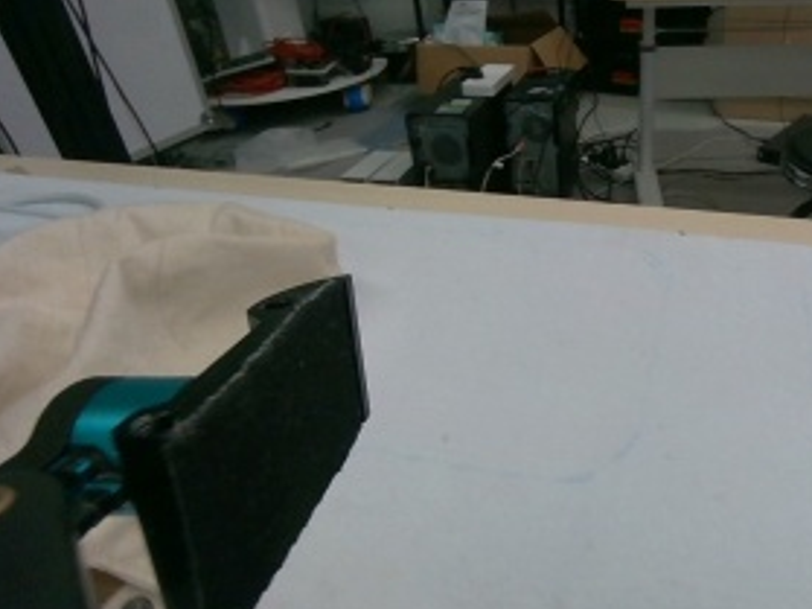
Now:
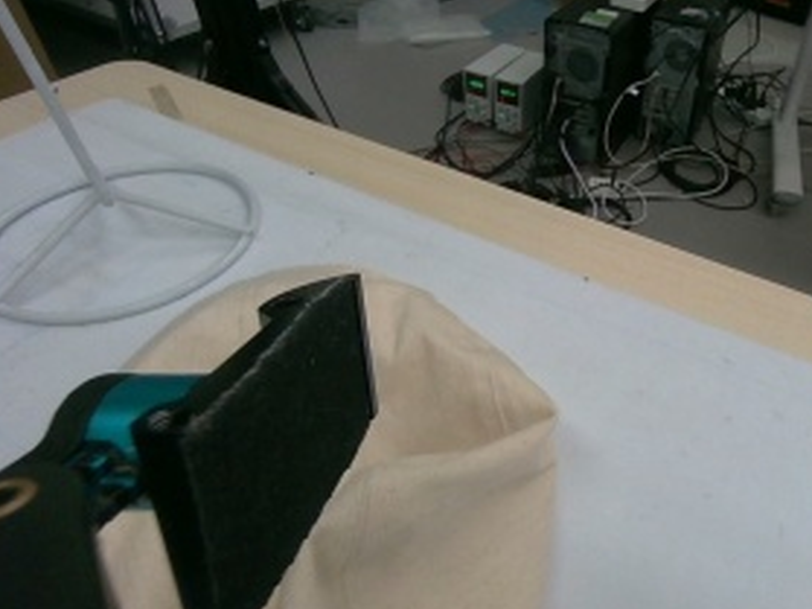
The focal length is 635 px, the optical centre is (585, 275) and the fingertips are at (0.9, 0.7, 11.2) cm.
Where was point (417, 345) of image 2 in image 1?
[230, 224]
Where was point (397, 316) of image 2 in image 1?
[214, 211]
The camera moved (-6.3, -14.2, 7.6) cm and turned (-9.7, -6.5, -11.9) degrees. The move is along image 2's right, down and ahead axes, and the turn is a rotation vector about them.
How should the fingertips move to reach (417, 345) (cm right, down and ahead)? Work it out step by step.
Same point in image 1: (230, 224)
Lens distortion: small
With the camera's turn undone = (230, 224) rotated by (9.7, 6.5, 11.9) degrees = (336, 55)
Disparity in y = 55 − 345 = -290 px
Pixels from centre = 55 − 275 = -220 px
Depth = (focal length × move down − pixels from centre × move ahead) / disparity = (635 × (-14.2) − (-220) × 7.6) / (-290) = (-9017 − (-1672)) / (-290) = -7345 / (-290) = 25.3 cm
Right of the camera = (x − centre x) × depth / focal length = (417 − 585) × 25.3 / 635 = -6.7 cm
Down from the camera = (y − centre y) × depth / focal length = (345 − 275) × 25.3 / 635 = 2.8 cm
Offset = (right, down, depth) − fingertips = (-6.7, 2.8, 25.3) − (0.9, 0.7, 11.2) = (-7.6, 2.1, 14.1) cm
Is that point where the fingertips would close? no
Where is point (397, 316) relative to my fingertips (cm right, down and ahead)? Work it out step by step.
Same point in image 1: (214, 211)
Lens distortion: small
With the camera's turn undone = (214, 211) rotated by (9.7, 6.5, 11.9) degrees = (323, 39)
Disparity in y = 39 − 316 = -277 px
Pixels from centre = 39 − 275 = -236 px
Depth = (focal length × move down − pixels from centre × move ahead) / disparity = (635 × (-14.2) − (-236) × 7.6) / (-277) = (-9017 − (-1793.6)) / (-277) = -7223.4 / (-277) = 26.1 cm
Right of the camera = (x − centre x) × depth / focal length = (397 − 585) × 26.1 / 635 = -7.7 cm
Down from the camera = (y − centre y) × depth / focal length = (316 − 275) × 26.1 / 635 = 1.7 cm
Offset = (right, down, depth) − fingertips = (-7.7, 1.7, 26.1) − (0.9, 0.7, 11.2) = (-8.6, 1.0, 14.9) cm
Is that point where the fingertips would close? no
